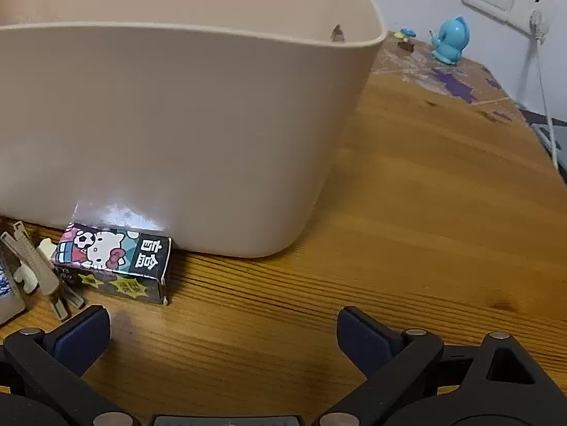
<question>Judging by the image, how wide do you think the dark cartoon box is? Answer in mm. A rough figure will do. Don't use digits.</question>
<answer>thirty millimetres</answer>
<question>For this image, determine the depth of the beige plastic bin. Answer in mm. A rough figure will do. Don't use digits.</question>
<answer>one hundred eleven millimetres</answer>
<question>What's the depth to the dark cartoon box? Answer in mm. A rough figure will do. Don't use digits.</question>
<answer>one hundred fifty-seven millimetres</answer>
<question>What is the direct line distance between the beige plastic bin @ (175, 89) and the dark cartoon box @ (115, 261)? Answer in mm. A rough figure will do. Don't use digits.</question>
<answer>seventy-nine millimetres</answer>
